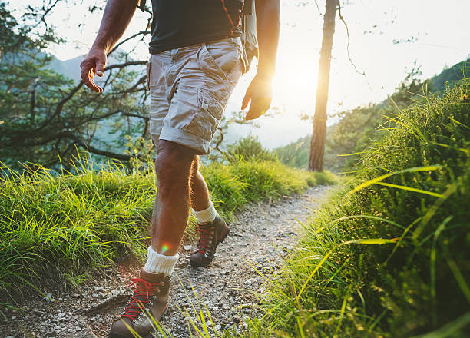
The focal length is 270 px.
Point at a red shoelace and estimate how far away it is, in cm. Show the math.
Position in the image: (139, 297)
Endpoints: (127, 317), (147, 282)
Size in the image = sqrt((147 - 127)**2 + (317 - 282)**2) = 40 px
Actual size ~ 14.9 cm
Depth = focal length * actual size / size in the image = 270 * 14.9 / 40 = 100.6 cm
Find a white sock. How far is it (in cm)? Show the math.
Position in the image: (160, 262)
Endpoints: (147, 260), (174, 264)
Size in the image = sqrt((174 - 147)**2 + (264 - 260)**2) = 27 px
Actual size ~ 10.5 cm
Depth = focal length * actual size / size in the image = 270 * 10.5 / 27 = 105.0 cm
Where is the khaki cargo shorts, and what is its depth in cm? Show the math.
Position in the image: (193, 91)
Endpoints: (156, 144), (223, 39)
Size in the image = sqrt((223 - 156)**2 + (144 - 39)**2) = 125 px
Actual size ~ 49.8 cm
Depth = focal length * actual size / size in the image = 270 * 49.8 / 125 = 107.6 cm
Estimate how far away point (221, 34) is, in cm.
112.4
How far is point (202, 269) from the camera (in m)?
1.390
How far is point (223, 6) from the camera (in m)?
1.117
